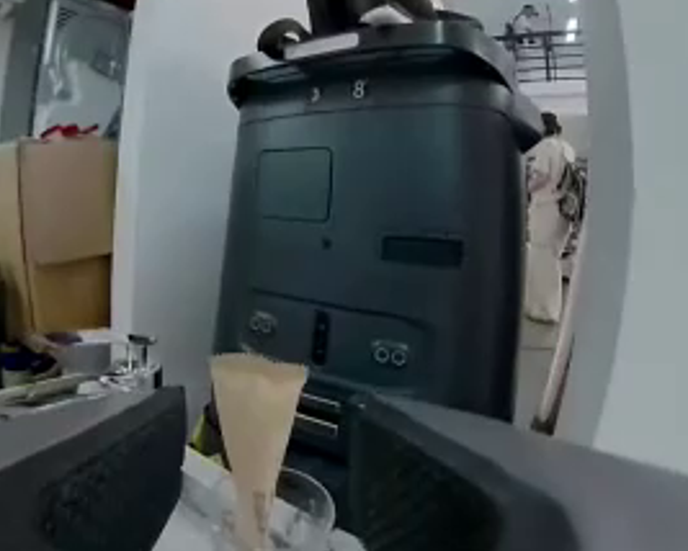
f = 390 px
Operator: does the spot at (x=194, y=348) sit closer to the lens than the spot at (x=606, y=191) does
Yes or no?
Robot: No
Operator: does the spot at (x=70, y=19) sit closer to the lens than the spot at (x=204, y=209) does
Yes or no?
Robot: No
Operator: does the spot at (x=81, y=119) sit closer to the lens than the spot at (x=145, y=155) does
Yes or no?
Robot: No
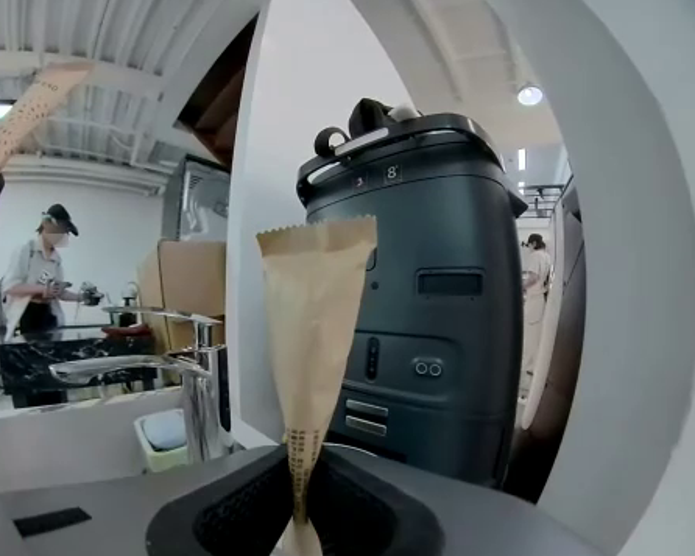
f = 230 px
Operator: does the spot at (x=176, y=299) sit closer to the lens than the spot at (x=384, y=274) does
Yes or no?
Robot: No
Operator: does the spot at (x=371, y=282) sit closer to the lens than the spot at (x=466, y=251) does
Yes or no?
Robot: No
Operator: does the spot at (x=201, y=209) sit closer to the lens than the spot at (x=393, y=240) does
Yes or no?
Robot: No
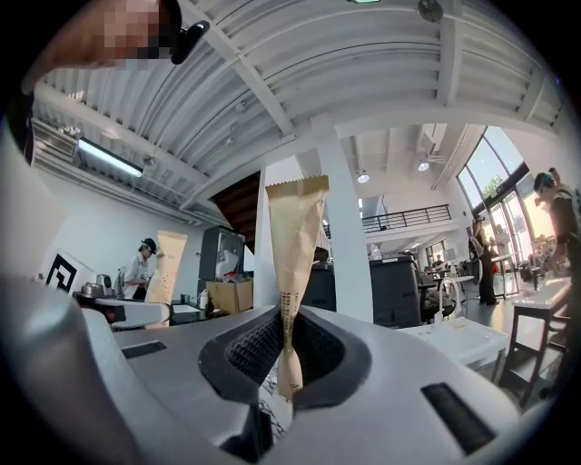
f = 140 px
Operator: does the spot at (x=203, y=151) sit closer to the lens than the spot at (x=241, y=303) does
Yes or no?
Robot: No
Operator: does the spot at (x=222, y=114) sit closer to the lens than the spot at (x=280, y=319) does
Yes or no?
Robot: No
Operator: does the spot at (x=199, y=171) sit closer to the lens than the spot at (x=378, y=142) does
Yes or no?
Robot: Yes
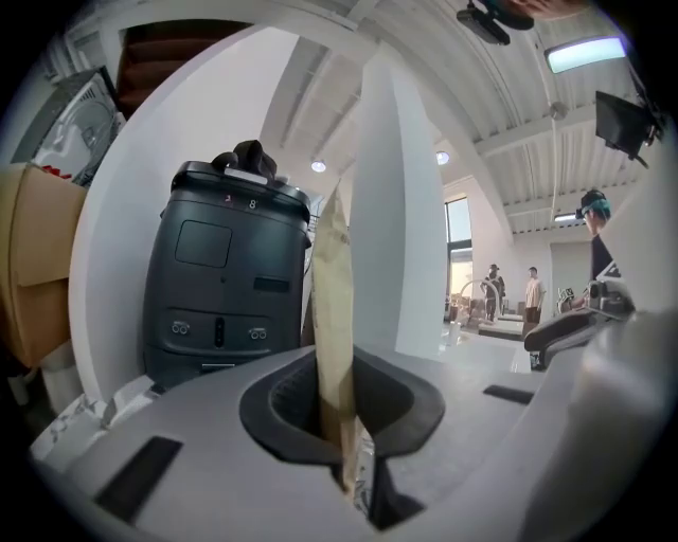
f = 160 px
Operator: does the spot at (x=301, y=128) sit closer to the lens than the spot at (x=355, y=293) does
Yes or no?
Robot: No
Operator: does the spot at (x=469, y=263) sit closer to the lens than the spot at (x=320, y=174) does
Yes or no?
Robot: Yes
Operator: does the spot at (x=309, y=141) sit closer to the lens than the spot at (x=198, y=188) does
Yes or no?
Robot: No
